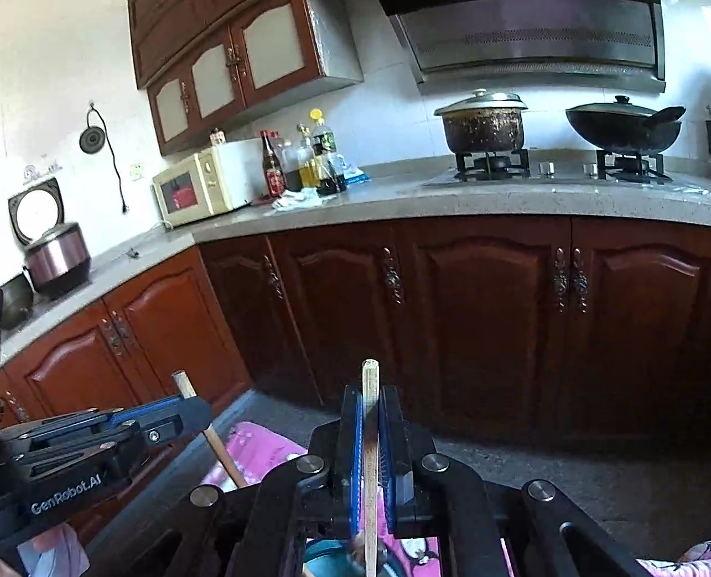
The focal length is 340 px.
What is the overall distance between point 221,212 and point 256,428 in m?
1.050

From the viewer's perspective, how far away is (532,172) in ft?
2.419

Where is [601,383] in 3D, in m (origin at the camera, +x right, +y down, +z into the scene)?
(0.610, 0.227, 0.662)

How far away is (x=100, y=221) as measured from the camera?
1252 mm

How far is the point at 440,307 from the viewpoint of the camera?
813 mm

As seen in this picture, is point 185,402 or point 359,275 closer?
point 185,402

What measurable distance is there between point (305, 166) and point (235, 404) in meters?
1.024

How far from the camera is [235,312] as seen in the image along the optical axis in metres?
1.249

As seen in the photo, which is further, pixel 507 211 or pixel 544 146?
pixel 544 146

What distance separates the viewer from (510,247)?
0.660m

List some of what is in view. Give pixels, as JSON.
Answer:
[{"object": "pale wooden chopstick", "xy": [370, 464]}]

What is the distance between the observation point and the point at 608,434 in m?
0.699

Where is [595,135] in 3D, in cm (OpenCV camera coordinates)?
(59.2, -39.5, 63.3)

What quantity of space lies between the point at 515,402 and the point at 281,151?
1.159m

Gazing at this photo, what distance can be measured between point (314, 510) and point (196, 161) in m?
1.459

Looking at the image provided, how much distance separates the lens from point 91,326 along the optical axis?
83.1 cm

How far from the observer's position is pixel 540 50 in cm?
75.9

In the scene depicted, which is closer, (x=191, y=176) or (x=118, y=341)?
(x=118, y=341)
